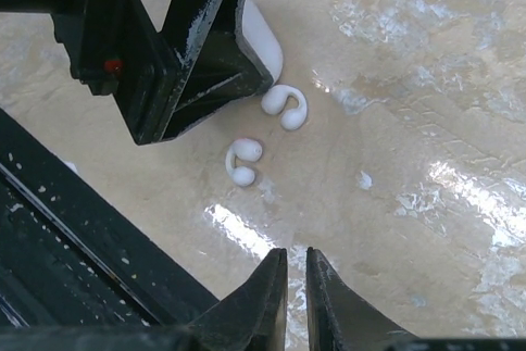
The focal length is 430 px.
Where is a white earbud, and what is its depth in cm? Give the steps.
Position in the image: (248, 150)
Edges: (236, 183), (248, 139)
Span in the image = √((248 − 236)² + (183 − 139)²) = 46 px
Actual span ≈ 2.7 cm
Depth = focal length × actual span / span in the image = 430 × 2.7 / 46 = 25.2 cm
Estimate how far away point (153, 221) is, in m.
0.273
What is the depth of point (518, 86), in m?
0.223
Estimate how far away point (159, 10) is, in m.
0.288
